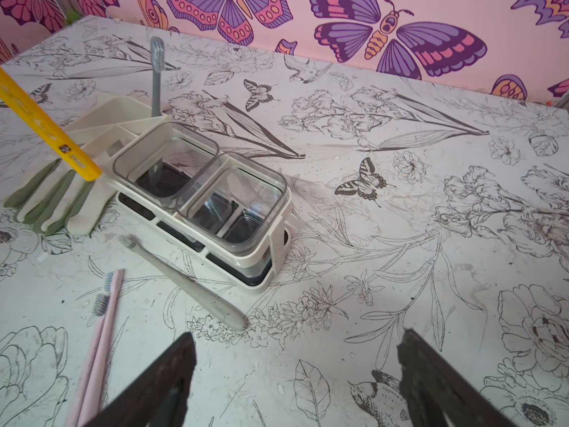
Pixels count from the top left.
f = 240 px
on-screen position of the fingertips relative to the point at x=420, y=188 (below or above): below
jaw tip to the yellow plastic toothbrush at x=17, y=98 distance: 22.8 centimetres
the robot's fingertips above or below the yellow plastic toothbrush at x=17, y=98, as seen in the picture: below
